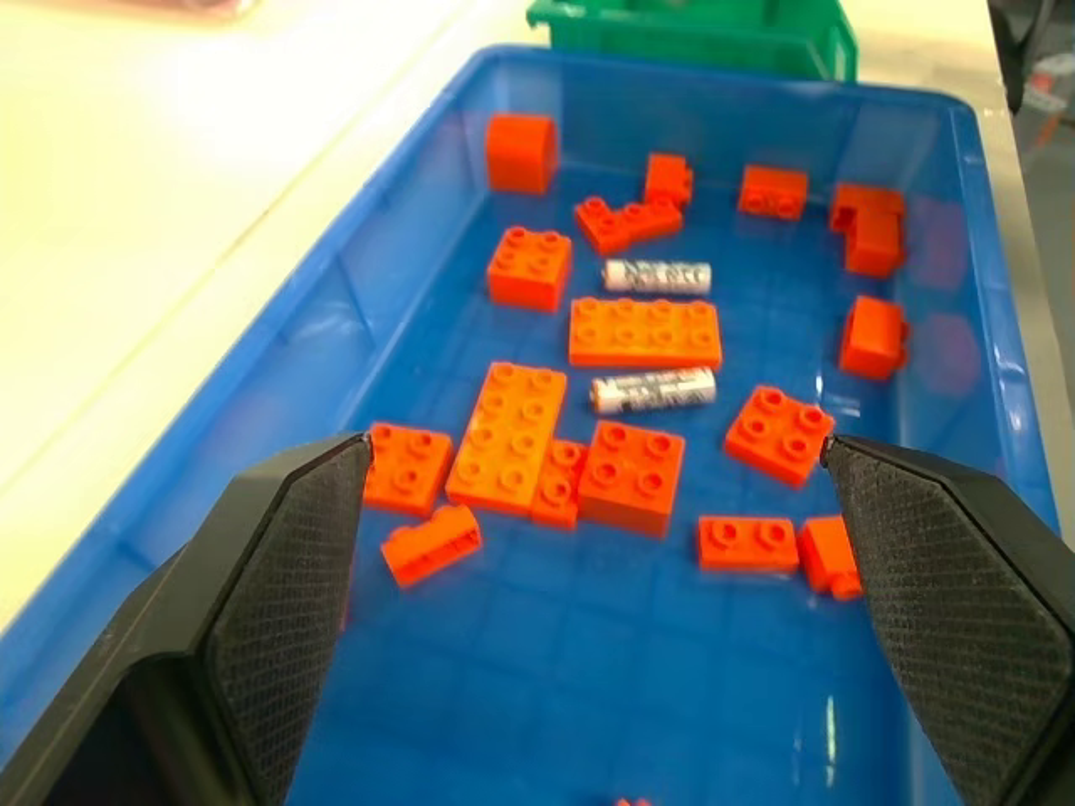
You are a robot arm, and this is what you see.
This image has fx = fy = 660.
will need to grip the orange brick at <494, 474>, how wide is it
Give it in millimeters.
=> 30 mm
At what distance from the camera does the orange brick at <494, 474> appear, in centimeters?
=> 22.7 cm
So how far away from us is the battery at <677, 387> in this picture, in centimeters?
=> 24.6 cm
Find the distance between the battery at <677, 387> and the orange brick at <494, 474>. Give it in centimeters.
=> 7.6 cm
